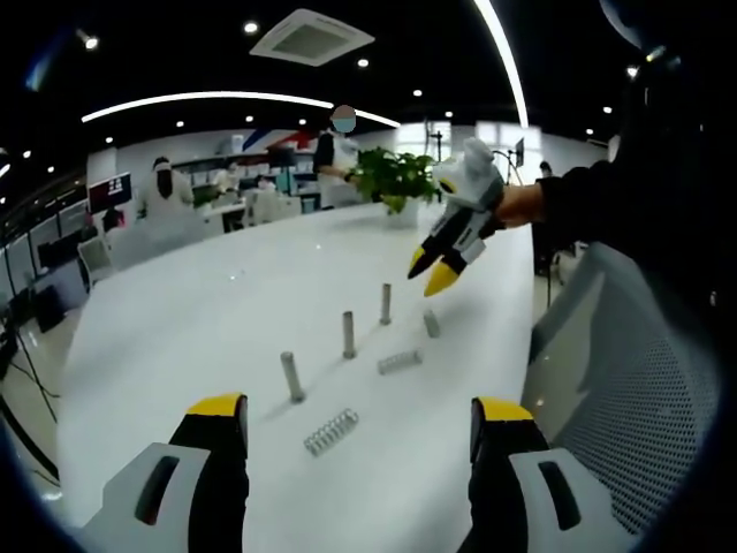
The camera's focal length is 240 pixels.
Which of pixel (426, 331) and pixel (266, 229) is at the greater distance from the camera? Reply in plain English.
Pixel (266, 229) is more distant.
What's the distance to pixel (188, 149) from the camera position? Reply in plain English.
I'd estimate 307.6cm.
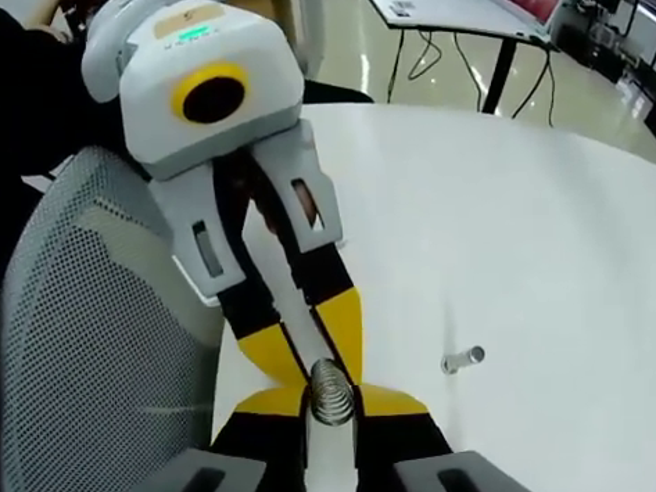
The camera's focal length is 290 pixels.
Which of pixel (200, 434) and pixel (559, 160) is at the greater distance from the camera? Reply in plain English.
Pixel (559, 160) is more distant.
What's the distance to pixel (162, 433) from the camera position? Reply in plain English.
I'd estimate 18.7cm.
